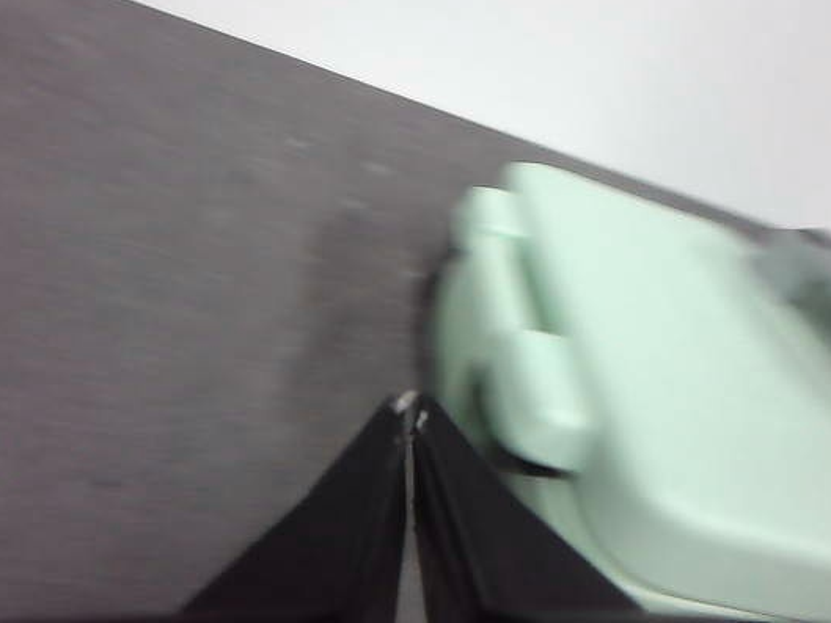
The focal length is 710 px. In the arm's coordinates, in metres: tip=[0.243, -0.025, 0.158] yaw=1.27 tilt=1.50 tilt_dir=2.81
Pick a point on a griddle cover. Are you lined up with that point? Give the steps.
Griddle cover: pixel (647, 386)
Going straight down, the gripper lands: below the picture
Offset right in the picture ≈ 0.104 m
Offset up in the picture ≈ 0.110 m
Picture right, in the arm's axes = (cos(yaw), sin(yaw)) = (cos(1.27), sin(1.27)) = (0.296, 0.955)
Picture up, in the arm's axes = (-sin(yaw), cos(yaw)) = (-0.955, 0.296)
Move = offset right × picture right + offset up × picture up = 0.104 × (0.296, 0.955) + 0.110 × (-0.955, 0.296) = (-0.074, 0.132) m
Goal = tip + move = (0.243, -0.025) + (-0.074, 0.132) = (0.169, 0.107) m
Distance to move = √((-0.074)² + 0.132²) = 0.151 m
Lined up (within 0.02 m)? 0.151 ≥ 0.02, so no
